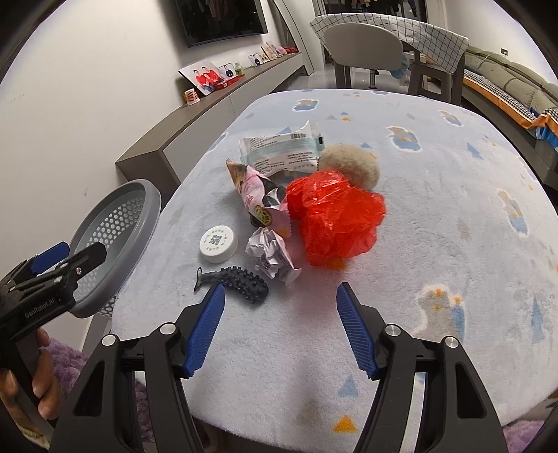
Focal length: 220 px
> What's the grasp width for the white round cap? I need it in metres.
0.038 m.
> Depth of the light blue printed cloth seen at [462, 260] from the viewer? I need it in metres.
0.151 m.
